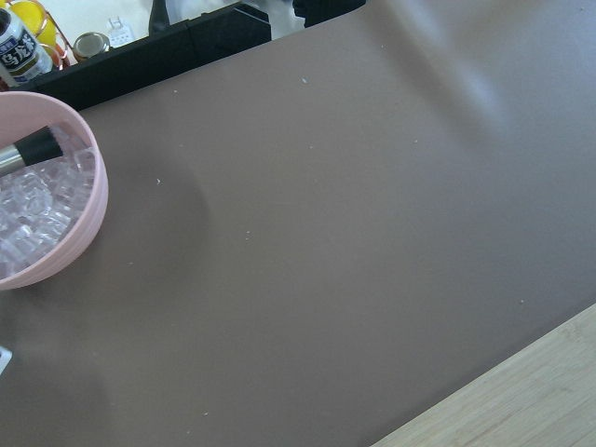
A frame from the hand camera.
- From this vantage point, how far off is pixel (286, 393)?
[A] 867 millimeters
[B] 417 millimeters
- [B] 417 millimeters
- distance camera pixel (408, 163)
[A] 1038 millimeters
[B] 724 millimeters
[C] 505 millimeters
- [C] 505 millimeters
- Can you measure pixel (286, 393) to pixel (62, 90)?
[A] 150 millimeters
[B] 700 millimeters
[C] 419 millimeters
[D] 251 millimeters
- [C] 419 millimeters
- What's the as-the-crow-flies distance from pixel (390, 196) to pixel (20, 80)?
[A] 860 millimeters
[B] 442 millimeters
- [B] 442 millimeters
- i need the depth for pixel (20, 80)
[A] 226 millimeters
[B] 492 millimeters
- [B] 492 millimeters
